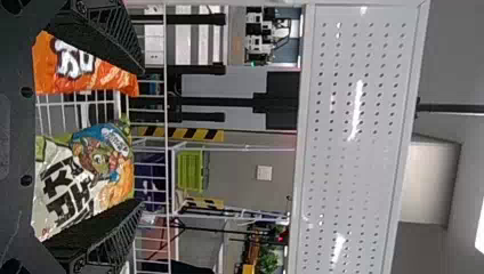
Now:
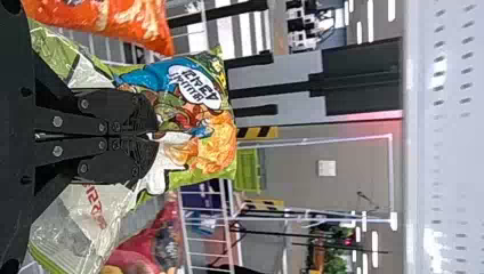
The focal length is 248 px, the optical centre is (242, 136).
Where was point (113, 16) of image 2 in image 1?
[99, 80]
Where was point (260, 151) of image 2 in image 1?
[205, 153]
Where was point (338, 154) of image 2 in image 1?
[274, 162]
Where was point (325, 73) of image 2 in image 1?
[268, 94]
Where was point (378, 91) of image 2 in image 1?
hidden
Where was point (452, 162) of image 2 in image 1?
[319, 194]
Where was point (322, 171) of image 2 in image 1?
[260, 175]
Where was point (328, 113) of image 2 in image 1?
[267, 127]
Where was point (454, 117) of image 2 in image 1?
[322, 166]
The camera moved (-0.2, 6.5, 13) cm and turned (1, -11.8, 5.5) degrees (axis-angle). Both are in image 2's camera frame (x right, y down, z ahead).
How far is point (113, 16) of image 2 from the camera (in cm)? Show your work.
In image 1: (99, 80)
Lens distortion: small
With the camera's turn undone = (99, 80) rotated by (-1, 11.8, -5.5) degrees = (157, 100)
Parallax in y = 100 - 16 = 84 px
Pixels from centre = 100 - 136 = -36 px
Depth = (focal length * move down - pixels from centre * move ahead) / parallax = (248 * 6.5 - (-36) * 13) / 84 = (1612 - (-468)) / 84 = 2080 / 84 = 24.8 cm
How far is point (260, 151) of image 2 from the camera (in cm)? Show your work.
In image 1: (205, 153)
Lens distortion: small
With the camera's turn undone = (205, 153) rotated by (-1, 11.8, -5.5) degrees = (258, 158)
Parallax in y = 158 - 151 = 7 px, too small to triangulate
Depth by eye ~ 186.9 cm
